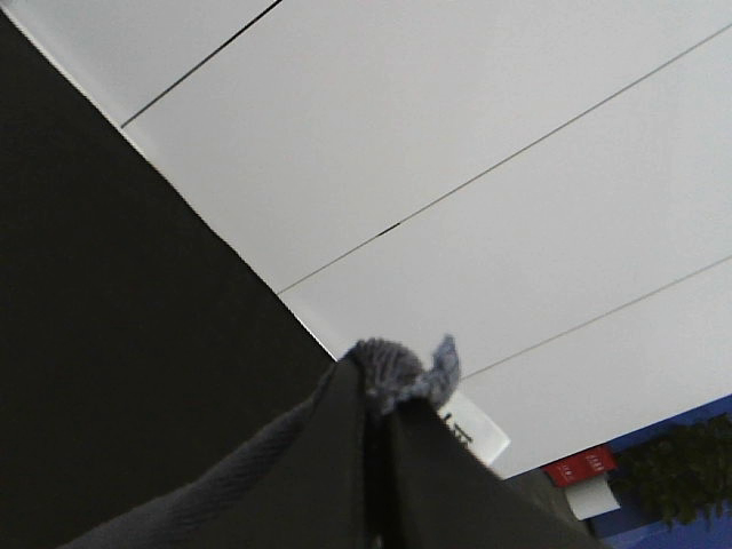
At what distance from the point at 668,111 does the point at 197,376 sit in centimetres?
80.8

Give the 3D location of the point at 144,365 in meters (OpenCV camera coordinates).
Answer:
(-0.268, 0.141, 0.694)

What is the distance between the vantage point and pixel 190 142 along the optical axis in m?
0.913

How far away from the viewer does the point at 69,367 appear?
603mm

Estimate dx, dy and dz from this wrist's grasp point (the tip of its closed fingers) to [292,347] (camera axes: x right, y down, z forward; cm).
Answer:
(-12.7, 14.2, 88.5)

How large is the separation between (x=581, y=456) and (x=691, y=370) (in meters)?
3.784

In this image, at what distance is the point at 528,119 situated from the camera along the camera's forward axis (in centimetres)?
89.2

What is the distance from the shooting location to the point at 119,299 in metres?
0.713

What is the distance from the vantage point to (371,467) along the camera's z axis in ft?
0.335

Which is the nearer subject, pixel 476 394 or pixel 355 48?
pixel 355 48

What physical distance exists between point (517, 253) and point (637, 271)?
229mm

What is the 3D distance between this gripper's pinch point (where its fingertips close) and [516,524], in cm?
6.1

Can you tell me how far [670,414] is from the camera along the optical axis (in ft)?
4.082

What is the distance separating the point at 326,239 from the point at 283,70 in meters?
0.298

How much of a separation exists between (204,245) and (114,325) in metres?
0.268

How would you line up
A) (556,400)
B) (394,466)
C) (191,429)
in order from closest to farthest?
1. (394,466)
2. (191,429)
3. (556,400)

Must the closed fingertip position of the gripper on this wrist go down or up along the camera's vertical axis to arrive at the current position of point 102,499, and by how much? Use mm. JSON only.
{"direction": "down", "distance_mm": 215}

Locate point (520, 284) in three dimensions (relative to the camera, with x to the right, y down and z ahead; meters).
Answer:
(0.294, 0.065, 1.057)

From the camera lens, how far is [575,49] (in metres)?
0.838

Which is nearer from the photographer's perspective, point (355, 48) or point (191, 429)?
point (191, 429)

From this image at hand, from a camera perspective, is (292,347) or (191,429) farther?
(292,347)

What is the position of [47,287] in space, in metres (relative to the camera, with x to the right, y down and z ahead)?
(-0.350, 0.042, 0.630)

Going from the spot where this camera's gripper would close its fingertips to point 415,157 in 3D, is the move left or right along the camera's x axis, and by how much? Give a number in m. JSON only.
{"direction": "right", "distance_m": 0.085}

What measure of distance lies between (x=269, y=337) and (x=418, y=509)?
91.8cm

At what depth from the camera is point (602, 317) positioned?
3.605 feet

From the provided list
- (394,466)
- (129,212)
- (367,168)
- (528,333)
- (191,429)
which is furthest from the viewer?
(528,333)

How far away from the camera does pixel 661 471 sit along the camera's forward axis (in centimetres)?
447.2
